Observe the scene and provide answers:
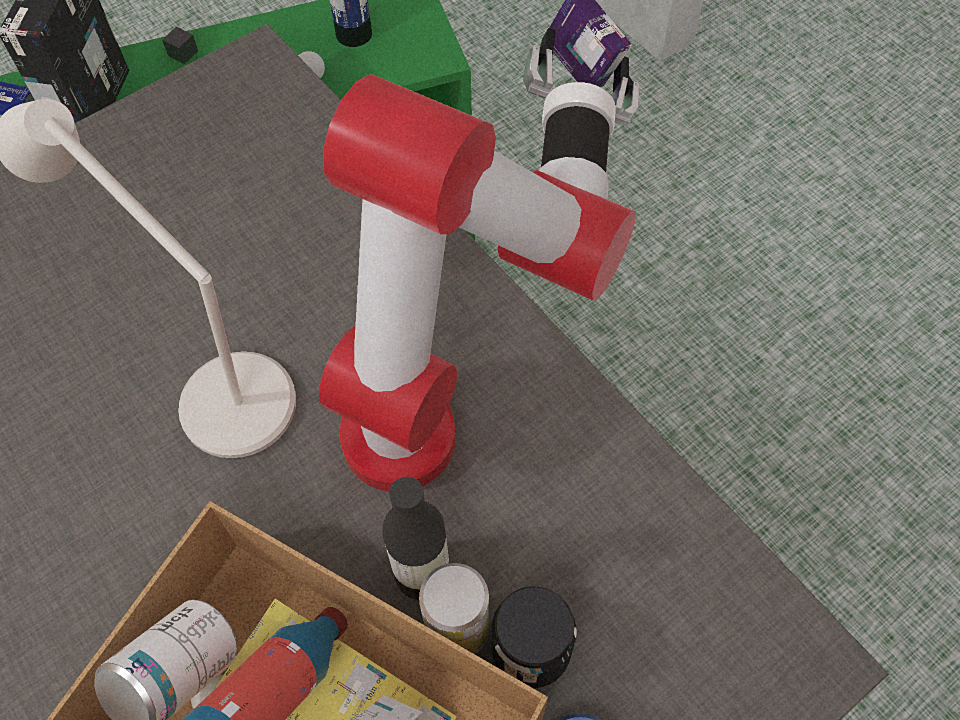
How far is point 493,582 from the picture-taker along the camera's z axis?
1.08 metres

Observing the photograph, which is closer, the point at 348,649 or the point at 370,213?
the point at 370,213

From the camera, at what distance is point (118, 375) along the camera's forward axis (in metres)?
1.21

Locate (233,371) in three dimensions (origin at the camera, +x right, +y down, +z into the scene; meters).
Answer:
(-0.263, 0.012, 1.077)

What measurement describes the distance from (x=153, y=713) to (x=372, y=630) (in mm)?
255

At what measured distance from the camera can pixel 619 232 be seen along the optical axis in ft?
3.23

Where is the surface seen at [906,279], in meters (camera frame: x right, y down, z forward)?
(0.947, -0.179, 2.238)

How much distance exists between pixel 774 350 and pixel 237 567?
141.0cm

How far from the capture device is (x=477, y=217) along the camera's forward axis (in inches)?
34.68

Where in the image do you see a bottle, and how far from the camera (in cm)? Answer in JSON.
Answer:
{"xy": [276, 673], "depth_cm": 88.5}

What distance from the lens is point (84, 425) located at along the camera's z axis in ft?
3.86

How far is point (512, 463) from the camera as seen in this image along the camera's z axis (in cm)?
114.7

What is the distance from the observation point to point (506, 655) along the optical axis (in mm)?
958

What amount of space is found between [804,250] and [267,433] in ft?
5.02

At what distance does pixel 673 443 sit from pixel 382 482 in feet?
3.51

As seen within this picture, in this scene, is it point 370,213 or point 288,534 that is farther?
point 288,534

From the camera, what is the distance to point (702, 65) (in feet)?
8.41

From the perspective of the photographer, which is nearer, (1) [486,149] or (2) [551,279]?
(1) [486,149]
